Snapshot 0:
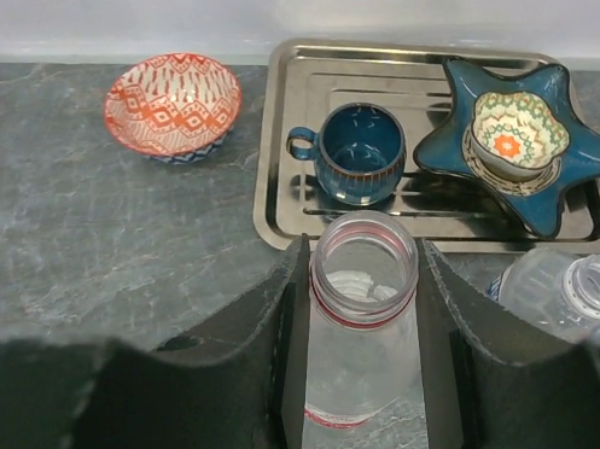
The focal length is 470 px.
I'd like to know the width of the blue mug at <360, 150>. About 85 mm, judging by the image.
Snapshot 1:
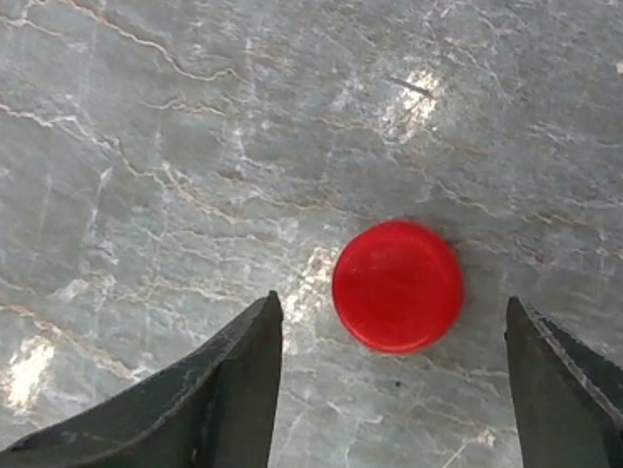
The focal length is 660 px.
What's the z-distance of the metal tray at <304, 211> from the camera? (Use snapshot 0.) Close to 438 mm.
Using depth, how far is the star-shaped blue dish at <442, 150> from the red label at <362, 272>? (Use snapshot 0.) Roughly 323 mm.
